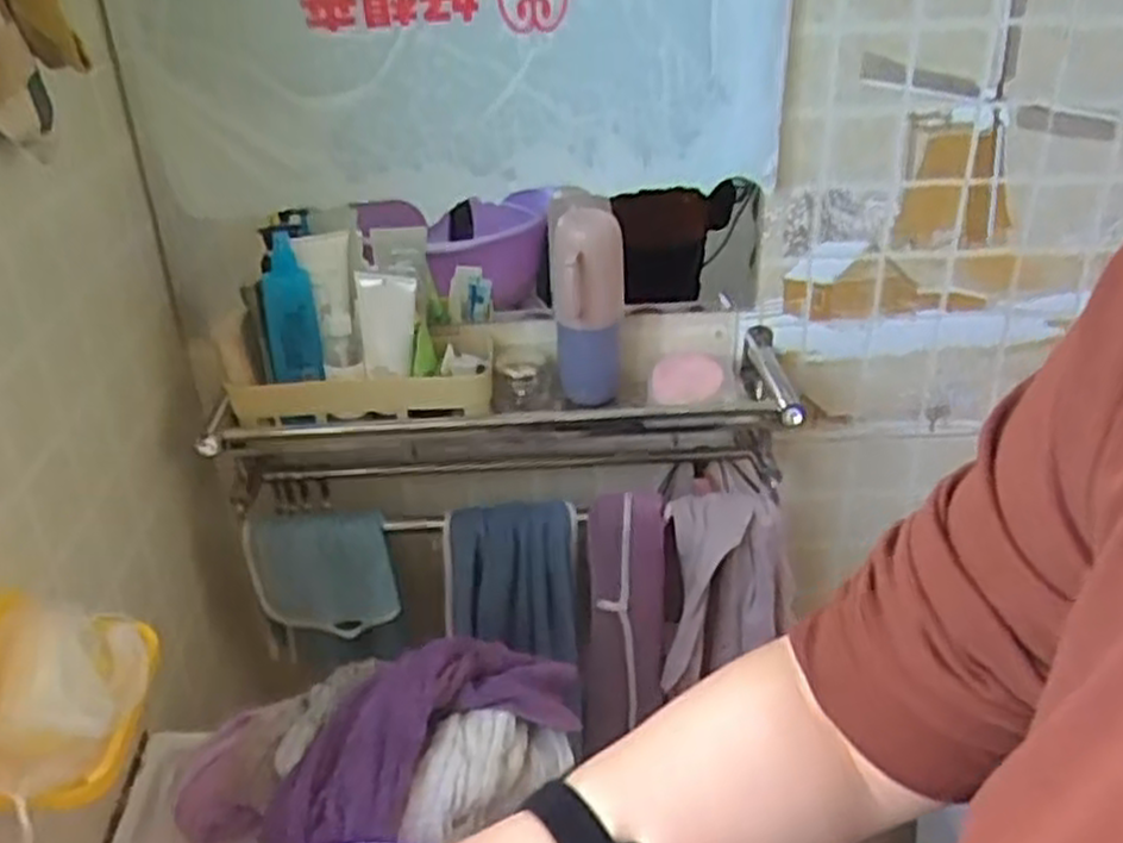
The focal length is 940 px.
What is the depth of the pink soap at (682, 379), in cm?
96.8
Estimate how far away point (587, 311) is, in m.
0.900
